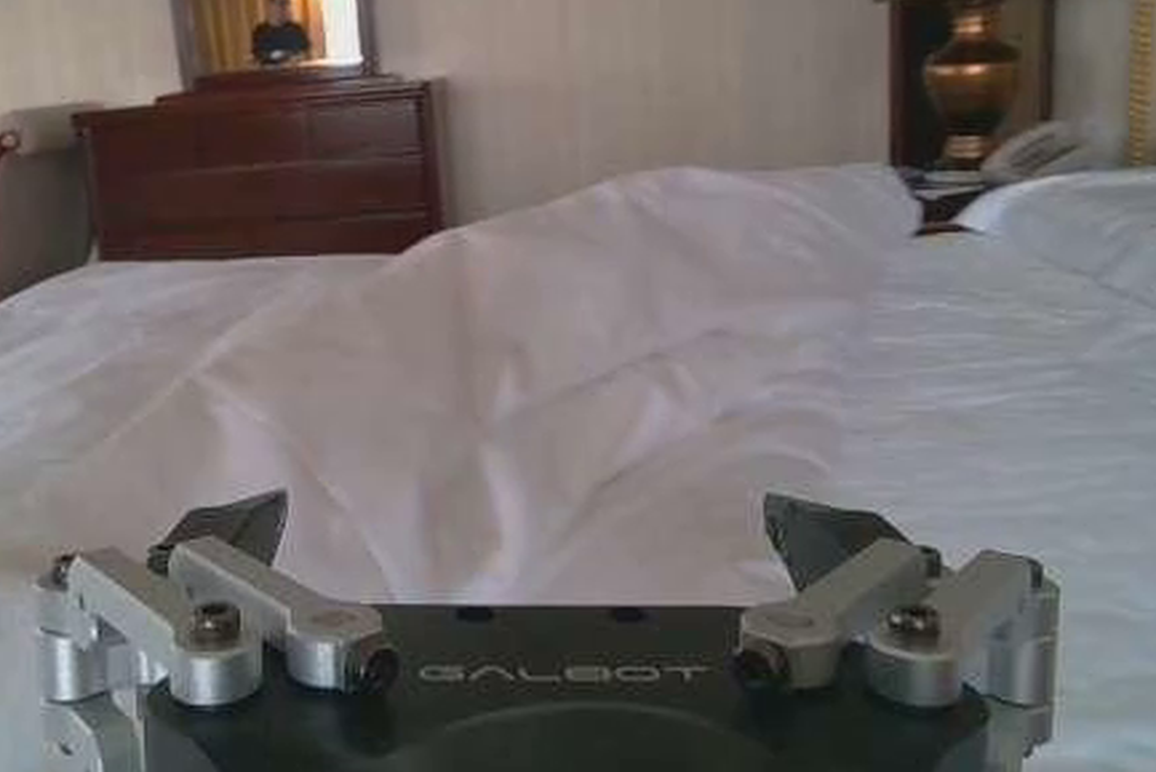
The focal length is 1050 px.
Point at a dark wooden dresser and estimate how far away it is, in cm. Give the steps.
Location: (241, 166)
Endpoints: (90, 169), (437, 159)
Span in pixels = sqrt((437 - 90)^2 + (169 - 159)^2) = 347 px
True span ≈ 109.7 cm
Distance = focal length * true span / span in pixels = 1050 * 109.7 / 347 = 331.9 cm
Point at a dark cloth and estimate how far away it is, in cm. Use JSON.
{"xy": [284, 41], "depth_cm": 361.5}
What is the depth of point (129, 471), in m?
0.396
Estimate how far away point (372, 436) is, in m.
0.473
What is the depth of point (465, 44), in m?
3.599
